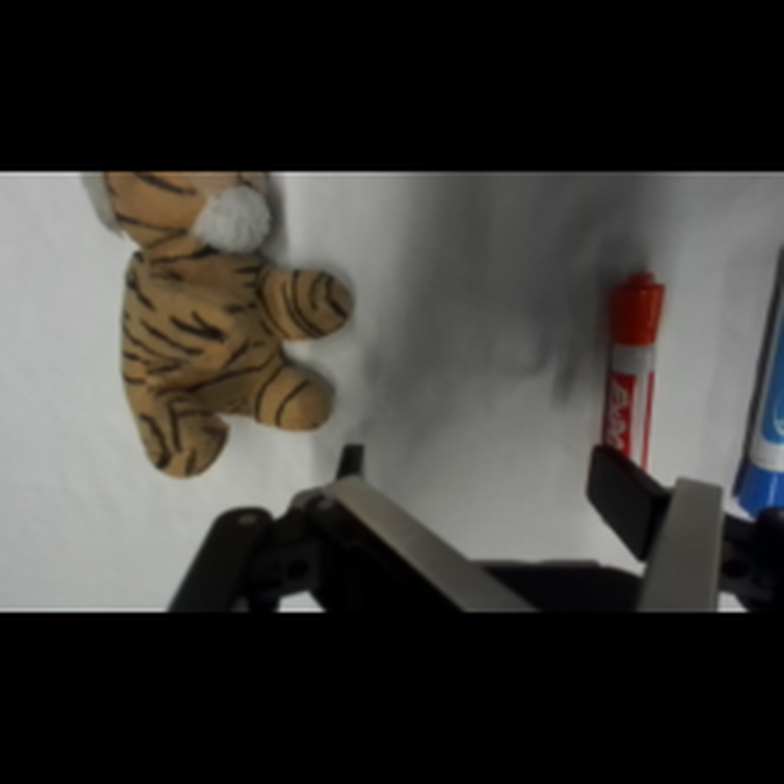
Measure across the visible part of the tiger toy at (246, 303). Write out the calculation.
Physical span ~ 8.4 cm
Edges: (124, 328), (341, 285)
Span in the image = sqrt((341 - 124)**2 + (328 - 285)**2) = 221 px
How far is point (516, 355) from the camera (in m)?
0.205
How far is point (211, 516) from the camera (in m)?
0.254
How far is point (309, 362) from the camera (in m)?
0.215
